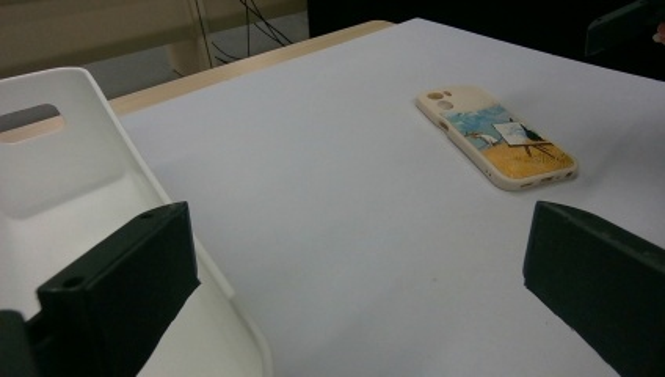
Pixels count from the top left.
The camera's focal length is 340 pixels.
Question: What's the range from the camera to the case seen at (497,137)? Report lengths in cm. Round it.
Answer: Maybe 32 centimeters.

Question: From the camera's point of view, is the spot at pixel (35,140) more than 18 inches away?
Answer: No

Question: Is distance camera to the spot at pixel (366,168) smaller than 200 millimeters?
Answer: No

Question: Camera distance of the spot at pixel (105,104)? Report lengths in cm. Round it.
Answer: About 21 centimeters.

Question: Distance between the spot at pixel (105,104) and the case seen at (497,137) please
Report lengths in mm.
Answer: Approximately 321 millimeters.

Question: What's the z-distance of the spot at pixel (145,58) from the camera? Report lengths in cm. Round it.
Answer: It's 224 centimeters away.

